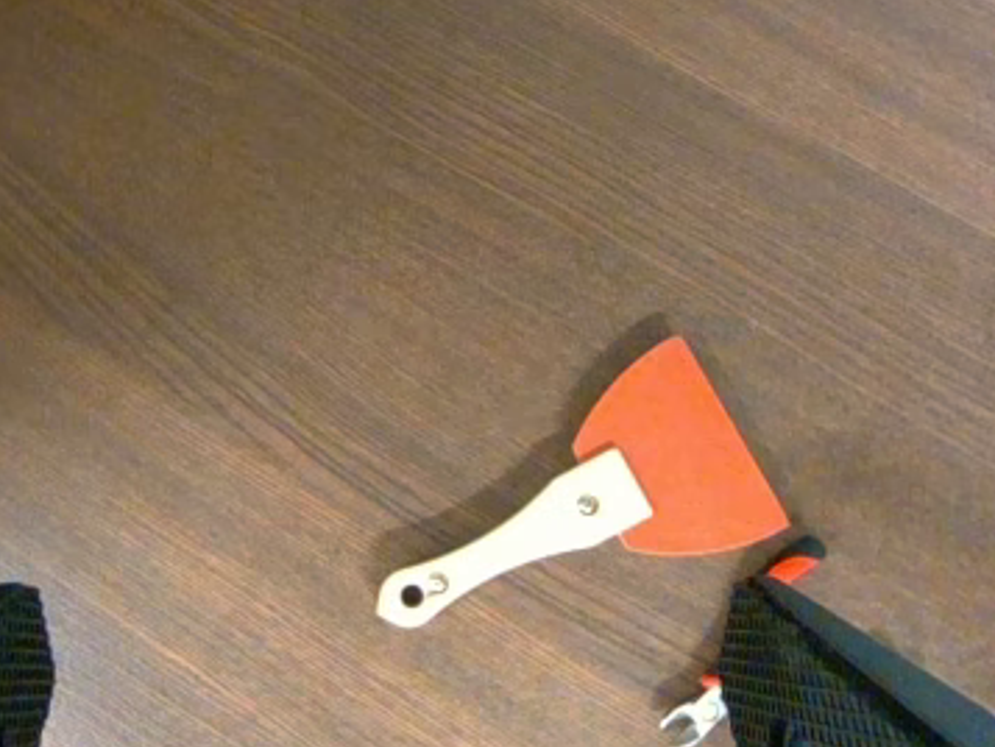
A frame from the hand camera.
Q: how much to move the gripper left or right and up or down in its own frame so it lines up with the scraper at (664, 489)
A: To line the gripper up with the scraper at (664, 489) in its own frame, it should move 123 millimetres to the right and 183 millimetres down.
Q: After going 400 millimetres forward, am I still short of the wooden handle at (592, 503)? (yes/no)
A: no
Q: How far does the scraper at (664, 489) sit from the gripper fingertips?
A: Right now, the scraper at (664, 489) is 345 millimetres from the gripper tips.
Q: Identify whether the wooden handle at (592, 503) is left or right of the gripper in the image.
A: In this image, the wooden handle at (592, 503) sits on the gripper's right.
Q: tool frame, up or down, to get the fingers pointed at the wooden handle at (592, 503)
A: In the gripper's frame, the vertical direction toward the wooden handle at (592, 503) is down.
